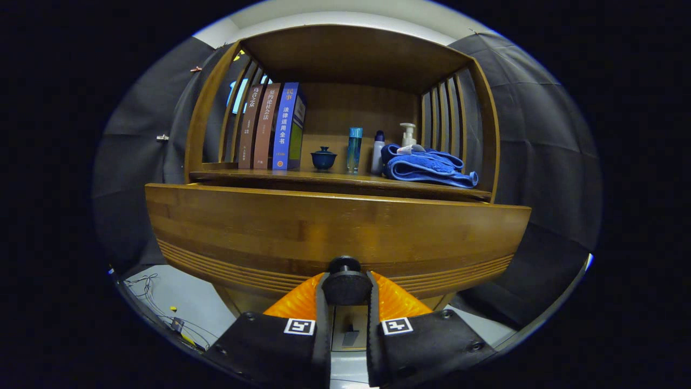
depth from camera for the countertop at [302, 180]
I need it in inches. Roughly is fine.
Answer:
Roughly 9 in from the viewpoint.
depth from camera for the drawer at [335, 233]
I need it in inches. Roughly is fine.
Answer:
Roughly 6 in from the viewpoint.
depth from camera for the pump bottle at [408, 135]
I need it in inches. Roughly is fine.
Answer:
Roughly 18 in from the viewpoint.
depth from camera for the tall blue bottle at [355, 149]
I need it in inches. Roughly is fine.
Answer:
Roughly 18 in from the viewpoint.
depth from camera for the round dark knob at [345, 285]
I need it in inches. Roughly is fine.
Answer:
Roughly 4 in from the viewpoint.
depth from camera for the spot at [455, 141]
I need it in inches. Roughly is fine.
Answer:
Roughly 14 in from the viewpoint.
